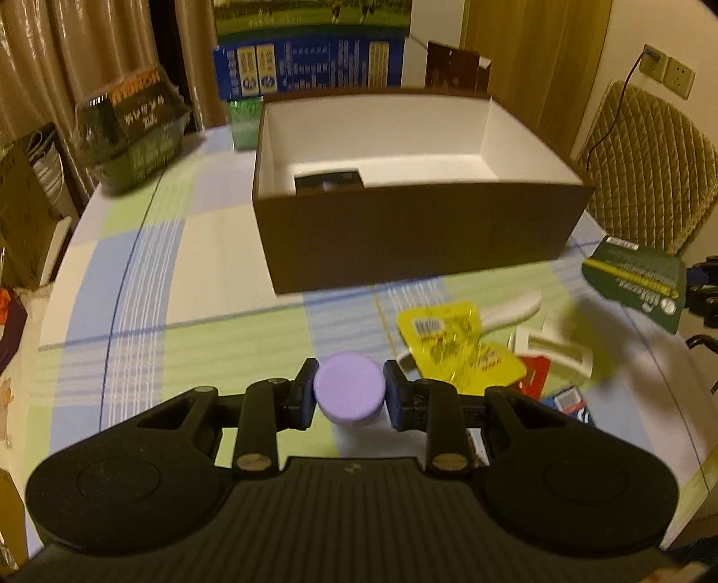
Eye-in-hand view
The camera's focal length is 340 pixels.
- front-most of the round purple cap at x=350, y=386, the yellow packet at x=453, y=345: the round purple cap
- closer to viewer the dark bag at x=135, y=126 vs the red card at x=534, y=377: the red card
- real distance the white holder at x=557, y=350 to the round purple cap at x=350, y=386: 24.7 centimetres
- farthest of the white holder at x=557, y=350 and point x=263, y=69: point x=263, y=69
- the open brown box at x=404, y=238 observed depth: 29.8 centimetres
- nearest to cam (point x=139, y=254|point x=445, y=471): point x=445, y=471
- camera depth of point x=212, y=282: 34.4 centimetres
